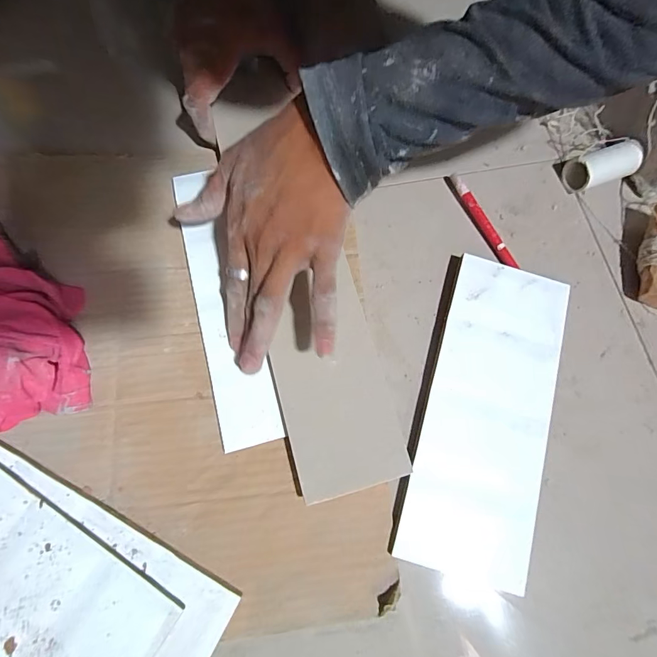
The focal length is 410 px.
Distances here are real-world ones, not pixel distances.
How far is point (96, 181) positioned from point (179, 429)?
0.252 m

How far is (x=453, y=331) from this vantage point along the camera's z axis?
0.339m

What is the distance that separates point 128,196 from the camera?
38.6 centimetres

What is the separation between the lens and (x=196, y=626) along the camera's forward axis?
0.272 meters

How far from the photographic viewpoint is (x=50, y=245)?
14.42 inches

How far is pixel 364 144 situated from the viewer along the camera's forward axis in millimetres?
247

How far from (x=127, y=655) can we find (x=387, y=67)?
1.292ft

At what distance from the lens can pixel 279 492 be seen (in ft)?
1.006

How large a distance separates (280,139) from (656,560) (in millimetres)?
409

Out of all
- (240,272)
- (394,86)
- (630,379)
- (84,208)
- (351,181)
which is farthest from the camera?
(84,208)

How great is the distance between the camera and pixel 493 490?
307 millimetres

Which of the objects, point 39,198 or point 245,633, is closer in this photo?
point 245,633

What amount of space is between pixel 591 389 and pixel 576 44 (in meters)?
0.255

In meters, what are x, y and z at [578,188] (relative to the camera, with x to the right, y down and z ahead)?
(0.243, -0.136, 0.390)

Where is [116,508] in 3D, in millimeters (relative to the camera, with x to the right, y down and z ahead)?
(-156, 132, 303)

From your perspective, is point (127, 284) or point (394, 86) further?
point (127, 284)

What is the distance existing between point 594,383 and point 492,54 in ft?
0.881

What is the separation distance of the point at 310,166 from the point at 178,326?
6.86 inches

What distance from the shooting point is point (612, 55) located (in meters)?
0.213

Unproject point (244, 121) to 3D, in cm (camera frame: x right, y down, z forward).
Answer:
(-7.8, -19.3, 38.3)

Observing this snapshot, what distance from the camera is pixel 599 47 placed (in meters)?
0.212

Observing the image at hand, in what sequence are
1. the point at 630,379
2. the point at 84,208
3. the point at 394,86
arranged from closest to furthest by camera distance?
the point at 394,86, the point at 630,379, the point at 84,208

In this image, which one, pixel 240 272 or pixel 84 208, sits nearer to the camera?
pixel 240 272
